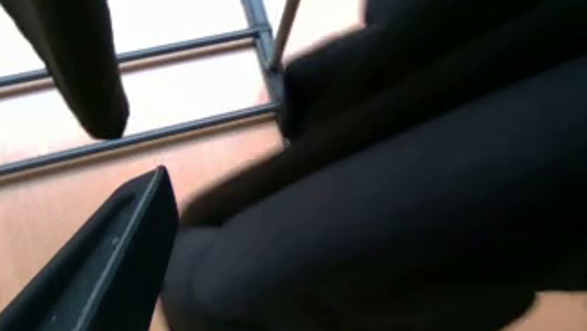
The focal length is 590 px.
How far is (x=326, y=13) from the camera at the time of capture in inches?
51.15

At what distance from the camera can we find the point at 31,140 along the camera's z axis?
3.776ft

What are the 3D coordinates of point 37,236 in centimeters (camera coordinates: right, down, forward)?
(-46.6, 12.9, 111.6)

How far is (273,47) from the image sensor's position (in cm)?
111.4

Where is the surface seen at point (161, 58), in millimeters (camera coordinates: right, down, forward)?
(-260, -212, 1221)

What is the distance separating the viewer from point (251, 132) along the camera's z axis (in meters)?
1.217

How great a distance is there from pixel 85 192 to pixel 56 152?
91 mm

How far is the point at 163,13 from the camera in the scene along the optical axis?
1245mm

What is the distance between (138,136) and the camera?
116.2 cm

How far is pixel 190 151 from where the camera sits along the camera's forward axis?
46.85 inches

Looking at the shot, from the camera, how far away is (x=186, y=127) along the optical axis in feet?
3.861

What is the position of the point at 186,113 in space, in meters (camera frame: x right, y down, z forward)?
(-0.209, -0.104, 1.205)

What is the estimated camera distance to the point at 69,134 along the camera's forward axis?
1162 mm
